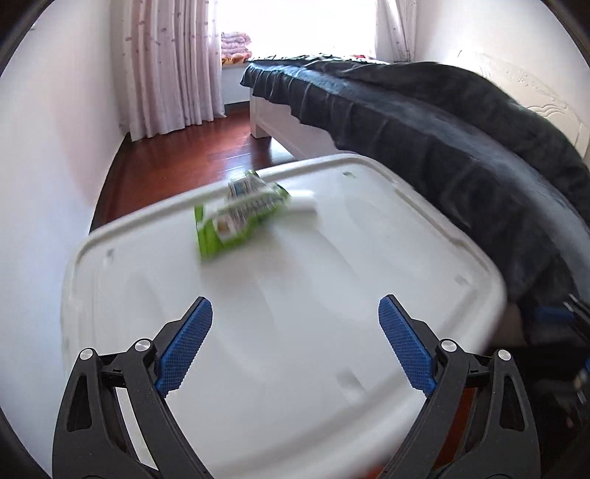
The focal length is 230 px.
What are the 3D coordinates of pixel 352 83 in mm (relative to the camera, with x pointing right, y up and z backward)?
(158, 447, -523)

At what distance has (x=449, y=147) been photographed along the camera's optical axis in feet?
1.080

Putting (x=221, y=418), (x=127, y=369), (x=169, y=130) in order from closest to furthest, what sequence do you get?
(x=127, y=369)
(x=221, y=418)
(x=169, y=130)

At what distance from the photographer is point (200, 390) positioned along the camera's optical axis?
16.9cm

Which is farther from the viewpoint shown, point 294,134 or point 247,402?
point 294,134

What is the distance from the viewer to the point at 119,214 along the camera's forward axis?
0.840m

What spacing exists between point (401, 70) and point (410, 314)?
55.4cm

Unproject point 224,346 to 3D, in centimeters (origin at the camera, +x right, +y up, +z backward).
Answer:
(-7.4, -11.0, -20.6)

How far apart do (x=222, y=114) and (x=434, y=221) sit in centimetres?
186.1

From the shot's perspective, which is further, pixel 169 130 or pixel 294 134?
pixel 169 130

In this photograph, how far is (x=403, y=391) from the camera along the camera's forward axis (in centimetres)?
17.5

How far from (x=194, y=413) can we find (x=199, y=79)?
75.71 inches

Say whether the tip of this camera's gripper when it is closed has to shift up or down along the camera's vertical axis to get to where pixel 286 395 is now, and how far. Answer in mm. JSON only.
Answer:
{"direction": "down", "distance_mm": 111}

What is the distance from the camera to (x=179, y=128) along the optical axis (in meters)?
1.483

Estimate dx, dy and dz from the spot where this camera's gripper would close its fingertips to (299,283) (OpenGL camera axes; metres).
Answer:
(0.003, -0.018, -0.134)

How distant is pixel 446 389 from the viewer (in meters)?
0.045

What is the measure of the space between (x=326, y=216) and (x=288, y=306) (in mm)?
159

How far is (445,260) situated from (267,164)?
3.366 feet

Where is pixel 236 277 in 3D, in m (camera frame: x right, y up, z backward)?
(-0.072, -0.046, -0.264)

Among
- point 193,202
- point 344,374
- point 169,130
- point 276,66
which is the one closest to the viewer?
point 344,374

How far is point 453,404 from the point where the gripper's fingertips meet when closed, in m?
0.102

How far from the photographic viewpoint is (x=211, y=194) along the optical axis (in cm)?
35.8

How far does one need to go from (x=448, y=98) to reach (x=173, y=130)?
5.978 ft

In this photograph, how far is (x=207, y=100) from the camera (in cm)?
145.9

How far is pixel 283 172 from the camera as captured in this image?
409 mm

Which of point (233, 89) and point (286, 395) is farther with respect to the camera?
point (233, 89)

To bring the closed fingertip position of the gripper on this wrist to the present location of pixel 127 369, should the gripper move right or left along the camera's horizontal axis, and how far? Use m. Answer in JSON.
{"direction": "left", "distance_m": 0.056}
